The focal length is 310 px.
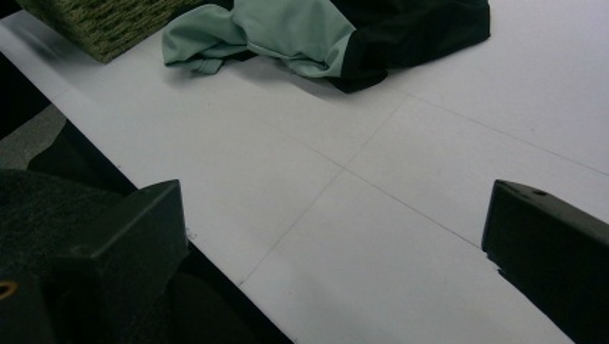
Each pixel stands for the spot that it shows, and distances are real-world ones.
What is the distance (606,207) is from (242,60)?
0.315 m

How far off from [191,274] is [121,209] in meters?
0.152

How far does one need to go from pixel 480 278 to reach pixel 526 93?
16.4cm

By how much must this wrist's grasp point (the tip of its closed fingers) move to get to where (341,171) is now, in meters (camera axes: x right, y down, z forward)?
(0.019, -0.007, 0.121)

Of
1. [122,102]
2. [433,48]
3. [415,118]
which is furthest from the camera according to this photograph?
[122,102]

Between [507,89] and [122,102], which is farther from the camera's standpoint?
[122,102]

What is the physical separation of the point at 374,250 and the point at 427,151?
0.290 feet

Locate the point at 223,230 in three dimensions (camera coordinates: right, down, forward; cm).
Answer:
(-5.6, 4.1, 21.9)

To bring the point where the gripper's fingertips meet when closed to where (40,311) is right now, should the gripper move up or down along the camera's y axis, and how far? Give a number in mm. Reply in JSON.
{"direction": "down", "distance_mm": 17}

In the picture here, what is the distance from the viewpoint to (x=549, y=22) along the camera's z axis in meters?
0.295

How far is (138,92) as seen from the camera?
1.042 ft

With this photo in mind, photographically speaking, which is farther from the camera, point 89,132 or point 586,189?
point 89,132

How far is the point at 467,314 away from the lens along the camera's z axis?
0.169m

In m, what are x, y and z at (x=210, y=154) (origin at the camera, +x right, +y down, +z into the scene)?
(-0.078, -0.015, 0.259)

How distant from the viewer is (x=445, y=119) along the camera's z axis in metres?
0.247

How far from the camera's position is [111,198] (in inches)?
9.94

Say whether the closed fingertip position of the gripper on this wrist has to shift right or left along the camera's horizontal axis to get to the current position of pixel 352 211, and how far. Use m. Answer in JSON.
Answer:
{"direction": "right", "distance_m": 0.024}

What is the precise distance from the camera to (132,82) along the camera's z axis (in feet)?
1.075

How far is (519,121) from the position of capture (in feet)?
0.777

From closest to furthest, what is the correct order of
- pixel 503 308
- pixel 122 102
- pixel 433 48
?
pixel 503 308
pixel 433 48
pixel 122 102

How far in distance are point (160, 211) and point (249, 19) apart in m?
0.239

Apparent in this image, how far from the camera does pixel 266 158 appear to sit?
9.81 inches

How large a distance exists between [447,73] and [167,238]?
275mm

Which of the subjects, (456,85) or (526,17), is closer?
(456,85)

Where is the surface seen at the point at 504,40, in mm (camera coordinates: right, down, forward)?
(188, -122, 289)

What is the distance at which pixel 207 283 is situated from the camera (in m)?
0.204

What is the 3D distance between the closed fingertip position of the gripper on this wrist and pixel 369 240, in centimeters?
10.2
